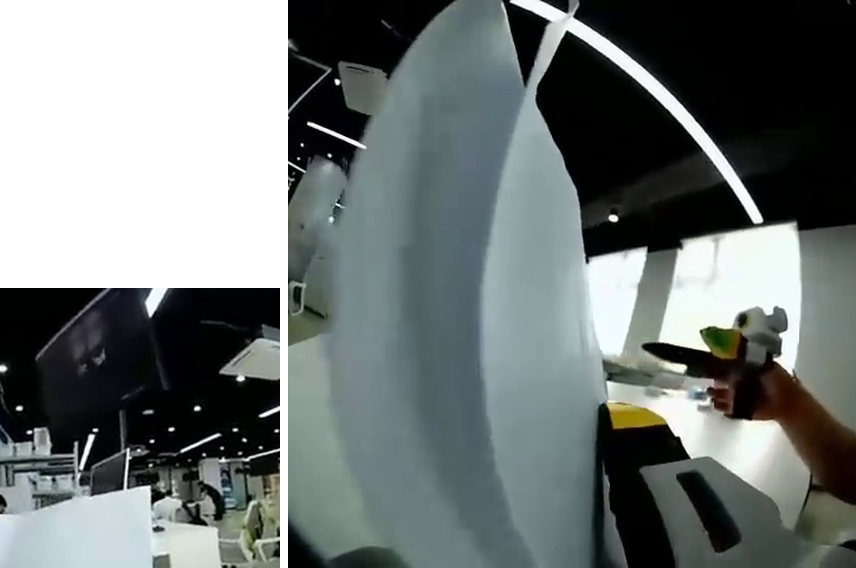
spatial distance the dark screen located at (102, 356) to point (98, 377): 0.06 meters
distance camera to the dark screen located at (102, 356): 0.83 meters
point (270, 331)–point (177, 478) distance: 3.39 meters
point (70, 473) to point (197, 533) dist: 3.41 meters
